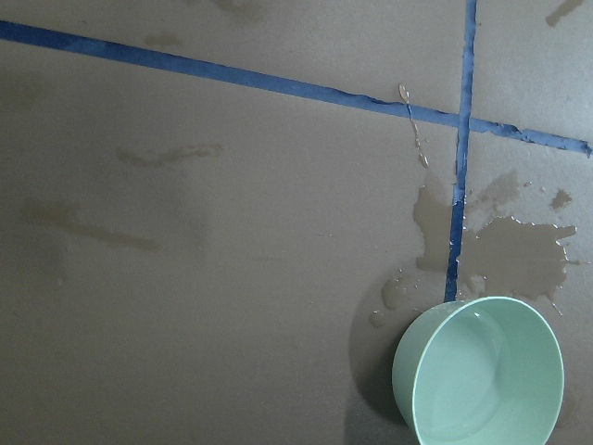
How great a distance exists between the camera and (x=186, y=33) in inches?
10.25

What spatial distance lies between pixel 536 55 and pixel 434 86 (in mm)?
102

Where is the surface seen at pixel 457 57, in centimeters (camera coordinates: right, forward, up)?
(11.9, 32.0, 12.4)

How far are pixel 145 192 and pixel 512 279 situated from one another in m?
0.276

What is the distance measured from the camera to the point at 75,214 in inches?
9.50

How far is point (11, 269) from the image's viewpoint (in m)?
0.232

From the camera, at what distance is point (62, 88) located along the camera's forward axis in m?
0.239

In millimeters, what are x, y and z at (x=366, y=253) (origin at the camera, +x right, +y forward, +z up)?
(48, 297, -20)

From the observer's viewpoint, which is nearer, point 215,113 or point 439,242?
point 215,113

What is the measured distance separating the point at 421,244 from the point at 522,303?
0.244 feet

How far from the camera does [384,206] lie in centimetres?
30.1

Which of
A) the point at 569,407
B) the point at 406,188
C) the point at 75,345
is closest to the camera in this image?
the point at 75,345

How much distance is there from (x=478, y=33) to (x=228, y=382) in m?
0.308

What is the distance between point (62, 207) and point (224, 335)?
0.391 ft

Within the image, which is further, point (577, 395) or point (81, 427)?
point (577, 395)

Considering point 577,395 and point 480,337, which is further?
point 577,395

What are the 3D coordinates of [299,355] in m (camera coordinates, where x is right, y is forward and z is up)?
(0.002, 0.282, -0.085)

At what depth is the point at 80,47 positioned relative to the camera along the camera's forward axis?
24.2 centimetres

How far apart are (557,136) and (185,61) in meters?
0.293

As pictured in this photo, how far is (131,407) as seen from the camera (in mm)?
250

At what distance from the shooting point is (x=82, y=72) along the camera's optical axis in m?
0.243

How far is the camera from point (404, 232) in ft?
1.003

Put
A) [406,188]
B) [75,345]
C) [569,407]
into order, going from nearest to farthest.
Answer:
[75,345], [406,188], [569,407]
